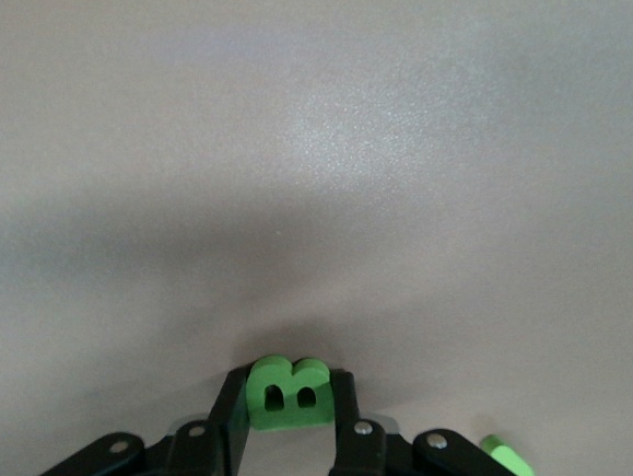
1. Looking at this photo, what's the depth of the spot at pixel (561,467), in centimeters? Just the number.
16.9
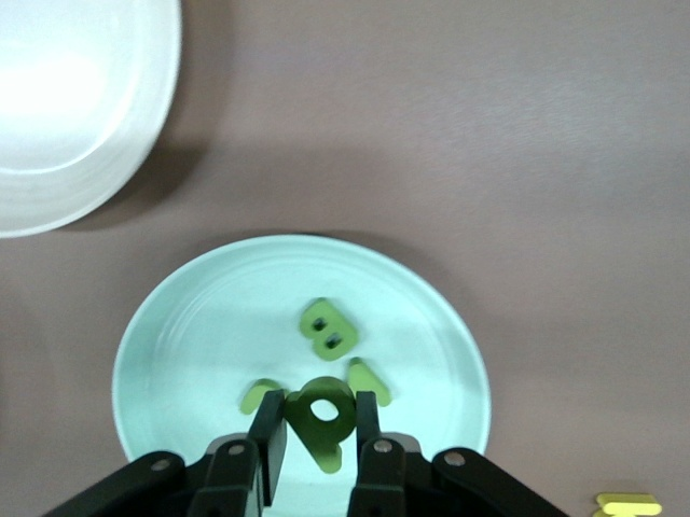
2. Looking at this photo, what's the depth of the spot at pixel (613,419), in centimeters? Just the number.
24.3
